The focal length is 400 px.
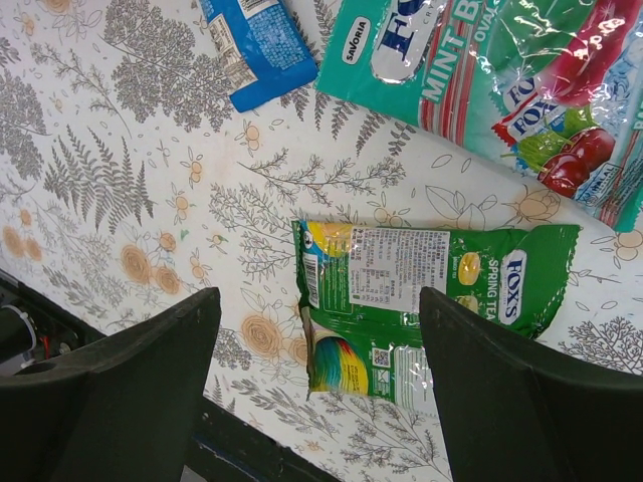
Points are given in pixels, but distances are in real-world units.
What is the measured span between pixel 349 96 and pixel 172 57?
5.73 inches

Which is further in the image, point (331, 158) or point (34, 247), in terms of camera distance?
point (34, 247)

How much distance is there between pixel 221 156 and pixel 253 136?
0.110ft

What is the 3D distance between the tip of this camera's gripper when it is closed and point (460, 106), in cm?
11.7

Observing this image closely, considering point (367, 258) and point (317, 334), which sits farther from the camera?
point (317, 334)

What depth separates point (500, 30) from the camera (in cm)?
16.9

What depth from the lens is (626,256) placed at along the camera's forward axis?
196mm

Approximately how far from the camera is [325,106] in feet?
0.80

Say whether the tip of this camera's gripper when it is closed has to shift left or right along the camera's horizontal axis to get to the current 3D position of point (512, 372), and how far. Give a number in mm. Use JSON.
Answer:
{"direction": "right", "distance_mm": 38}

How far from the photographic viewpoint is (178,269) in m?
0.35

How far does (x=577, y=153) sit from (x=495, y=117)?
38mm

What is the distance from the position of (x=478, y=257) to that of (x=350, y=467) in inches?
8.99

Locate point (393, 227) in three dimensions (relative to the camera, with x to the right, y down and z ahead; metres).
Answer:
(0.043, -0.011, 0.239)

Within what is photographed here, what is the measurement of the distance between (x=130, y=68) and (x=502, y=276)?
11.94 inches

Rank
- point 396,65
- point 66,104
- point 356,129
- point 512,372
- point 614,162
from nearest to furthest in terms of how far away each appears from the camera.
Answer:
point 512,372 < point 614,162 < point 396,65 < point 356,129 < point 66,104

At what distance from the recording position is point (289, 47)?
22.7cm

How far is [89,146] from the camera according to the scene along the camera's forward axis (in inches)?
13.85

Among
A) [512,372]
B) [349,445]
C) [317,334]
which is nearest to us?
[512,372]

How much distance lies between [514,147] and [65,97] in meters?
0.37

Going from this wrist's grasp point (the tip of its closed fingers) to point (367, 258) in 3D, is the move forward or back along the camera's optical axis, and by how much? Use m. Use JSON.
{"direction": "forward", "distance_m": 0.092}

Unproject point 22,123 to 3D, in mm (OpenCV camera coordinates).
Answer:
(-296, -121, 386)

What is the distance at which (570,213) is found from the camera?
0.661 feet

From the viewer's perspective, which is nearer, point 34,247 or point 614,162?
point 614,162

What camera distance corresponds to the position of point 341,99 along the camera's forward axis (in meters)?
0.24

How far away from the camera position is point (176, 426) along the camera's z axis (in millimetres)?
105

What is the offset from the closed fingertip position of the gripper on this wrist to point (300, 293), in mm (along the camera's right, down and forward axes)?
(-13, 14, 126)

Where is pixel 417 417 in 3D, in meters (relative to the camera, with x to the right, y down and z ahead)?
(0.070, 0.125, 0.286)
